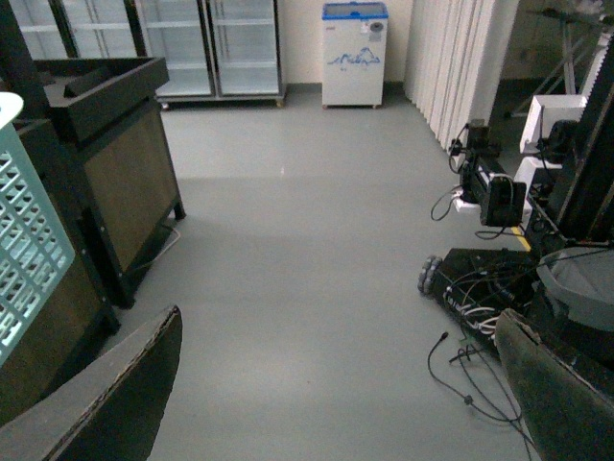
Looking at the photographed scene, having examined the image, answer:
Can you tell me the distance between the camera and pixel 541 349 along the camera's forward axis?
3.23 inches

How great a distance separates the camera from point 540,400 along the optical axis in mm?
83

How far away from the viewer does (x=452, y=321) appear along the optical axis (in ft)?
3.448

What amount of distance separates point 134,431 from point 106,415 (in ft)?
0.040

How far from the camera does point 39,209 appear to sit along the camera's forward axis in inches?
17.05

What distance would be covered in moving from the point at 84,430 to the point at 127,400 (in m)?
0.011

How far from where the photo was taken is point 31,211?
0.436 metres

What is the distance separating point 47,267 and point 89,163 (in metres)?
0.631

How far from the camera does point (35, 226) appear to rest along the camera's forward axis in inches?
16.95

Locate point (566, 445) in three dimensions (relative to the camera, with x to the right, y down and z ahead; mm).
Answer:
(52, 43, 77)

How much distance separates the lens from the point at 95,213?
3.313ft

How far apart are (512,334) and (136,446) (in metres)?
0.089

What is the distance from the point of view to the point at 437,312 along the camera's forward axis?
1073mm

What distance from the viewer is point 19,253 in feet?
1.236

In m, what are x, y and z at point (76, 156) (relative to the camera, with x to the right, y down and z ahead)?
(-0.574, -0.196, 0.940)

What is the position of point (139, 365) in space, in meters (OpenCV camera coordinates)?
(-0.034, 0.027, 0.077)
